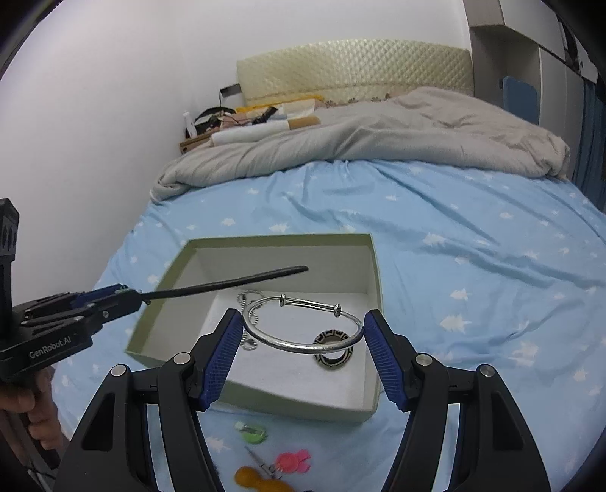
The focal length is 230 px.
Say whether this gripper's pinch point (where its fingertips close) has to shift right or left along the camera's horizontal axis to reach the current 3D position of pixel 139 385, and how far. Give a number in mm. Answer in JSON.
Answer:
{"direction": "left", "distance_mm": 58}

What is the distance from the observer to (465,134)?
557 millimetres

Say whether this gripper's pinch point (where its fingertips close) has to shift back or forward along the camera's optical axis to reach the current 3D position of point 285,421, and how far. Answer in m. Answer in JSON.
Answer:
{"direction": "forward", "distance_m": 0.076}

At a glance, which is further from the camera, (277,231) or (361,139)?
(361,139)

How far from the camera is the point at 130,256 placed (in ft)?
1.64

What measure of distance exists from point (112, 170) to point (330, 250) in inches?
48.92

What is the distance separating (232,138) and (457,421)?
3.167 feet

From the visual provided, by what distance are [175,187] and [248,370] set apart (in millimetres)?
659

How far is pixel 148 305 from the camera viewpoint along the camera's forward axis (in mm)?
217

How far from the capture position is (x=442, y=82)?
1.08 m

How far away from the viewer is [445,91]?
0.77 meters

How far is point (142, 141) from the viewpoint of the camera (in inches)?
40.78

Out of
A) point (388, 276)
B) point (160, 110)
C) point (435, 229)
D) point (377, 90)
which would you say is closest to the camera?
point (388, 276)

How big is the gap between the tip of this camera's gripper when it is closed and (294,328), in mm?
175

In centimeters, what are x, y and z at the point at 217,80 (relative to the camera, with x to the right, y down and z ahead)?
(-65.1, -134.4, 136.4)

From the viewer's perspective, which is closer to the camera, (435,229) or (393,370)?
(393,370)

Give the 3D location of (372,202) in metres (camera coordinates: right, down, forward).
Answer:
(0.146, -0.103, 0.453)

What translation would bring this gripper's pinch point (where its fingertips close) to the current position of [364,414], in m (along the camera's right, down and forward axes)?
(0.046, 0.082, 0.006)

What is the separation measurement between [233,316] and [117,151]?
133.6cm

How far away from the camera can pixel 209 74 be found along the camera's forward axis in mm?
1322

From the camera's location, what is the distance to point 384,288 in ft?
1.01

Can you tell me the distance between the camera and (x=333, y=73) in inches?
48.42

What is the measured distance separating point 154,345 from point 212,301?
13.5cm

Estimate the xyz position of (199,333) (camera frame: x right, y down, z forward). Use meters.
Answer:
(-0.148, 0.118, 0.303)

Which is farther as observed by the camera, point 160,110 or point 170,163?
point 160,110

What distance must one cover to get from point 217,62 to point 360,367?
2018 millimetres

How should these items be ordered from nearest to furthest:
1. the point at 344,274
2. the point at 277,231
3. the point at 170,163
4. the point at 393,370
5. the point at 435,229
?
the point at 393,370 → the point at 344,274 → the point at 435,229 → the point at 277,231 → the point at 170,163
